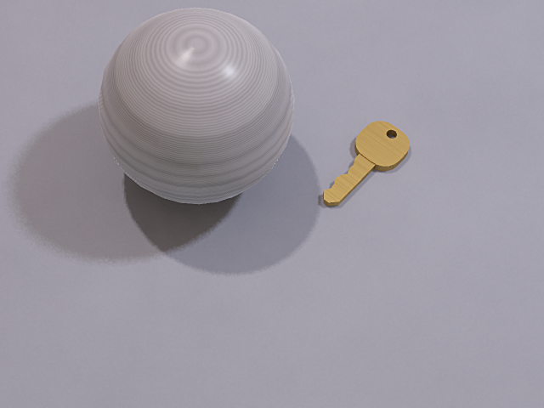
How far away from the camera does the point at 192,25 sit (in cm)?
36.0

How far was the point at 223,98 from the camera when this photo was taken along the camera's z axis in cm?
35.2

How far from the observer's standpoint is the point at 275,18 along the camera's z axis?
44.9 cm

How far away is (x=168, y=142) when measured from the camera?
0.354m

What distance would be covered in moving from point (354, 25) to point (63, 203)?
0.453 feet

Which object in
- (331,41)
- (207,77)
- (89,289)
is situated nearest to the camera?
(207,77)

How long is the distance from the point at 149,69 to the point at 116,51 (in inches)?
0.93

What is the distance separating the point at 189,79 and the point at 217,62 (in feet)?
0.035

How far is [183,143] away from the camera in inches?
13.92

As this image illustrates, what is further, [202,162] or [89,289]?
[89,289]

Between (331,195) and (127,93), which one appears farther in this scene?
(331,195)

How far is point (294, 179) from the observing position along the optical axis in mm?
410

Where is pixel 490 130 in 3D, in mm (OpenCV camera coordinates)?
(83, -28, 426)

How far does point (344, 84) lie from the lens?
0.434 metres

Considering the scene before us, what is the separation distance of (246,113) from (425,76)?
10.9 cm

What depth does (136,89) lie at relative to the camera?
0.355m

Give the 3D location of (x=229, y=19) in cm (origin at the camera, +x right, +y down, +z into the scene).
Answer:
(-1.4, -6.1, 36.9)

